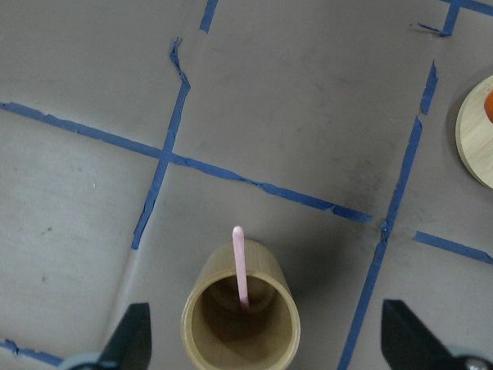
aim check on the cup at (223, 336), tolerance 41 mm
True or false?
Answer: false
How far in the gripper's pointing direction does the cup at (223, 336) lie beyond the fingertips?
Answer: ~15.4 cm
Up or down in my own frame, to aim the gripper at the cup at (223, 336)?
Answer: down
